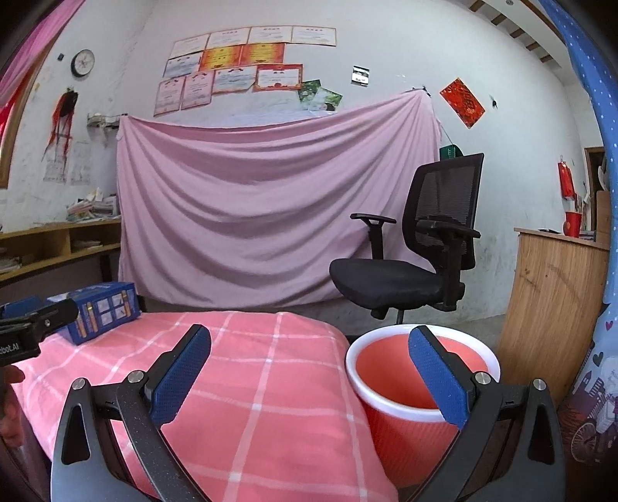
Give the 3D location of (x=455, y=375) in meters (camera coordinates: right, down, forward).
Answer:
(0.053, 0.041, 0.064)

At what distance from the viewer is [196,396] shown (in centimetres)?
21.4

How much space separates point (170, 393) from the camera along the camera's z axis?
0.065 m

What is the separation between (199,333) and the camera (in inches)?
3.86

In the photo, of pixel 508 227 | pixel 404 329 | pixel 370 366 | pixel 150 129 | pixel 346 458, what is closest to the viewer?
pixel 346 458

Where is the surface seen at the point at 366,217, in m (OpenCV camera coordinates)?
(0.270, -0.185, 1.044)

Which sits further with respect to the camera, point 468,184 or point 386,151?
point 386,151

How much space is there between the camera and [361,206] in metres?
1.182

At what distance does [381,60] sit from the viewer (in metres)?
1.066

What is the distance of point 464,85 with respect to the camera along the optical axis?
109.9 cm

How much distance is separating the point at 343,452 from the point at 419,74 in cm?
182.0

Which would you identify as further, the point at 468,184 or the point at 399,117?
the point at 399,117

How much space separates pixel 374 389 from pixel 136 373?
0.490m

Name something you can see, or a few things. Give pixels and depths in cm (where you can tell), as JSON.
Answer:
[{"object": "wooden cabinet", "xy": [556, 301]}, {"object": "hanging pink sheet", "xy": [270, 201], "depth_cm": 113.6}, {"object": "black office chair", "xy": [412, 245], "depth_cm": 105.3}]

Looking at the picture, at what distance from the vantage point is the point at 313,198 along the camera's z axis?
3.733 ft

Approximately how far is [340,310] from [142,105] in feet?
6.017

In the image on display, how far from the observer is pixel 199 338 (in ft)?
0.320

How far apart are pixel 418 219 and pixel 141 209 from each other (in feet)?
4.664
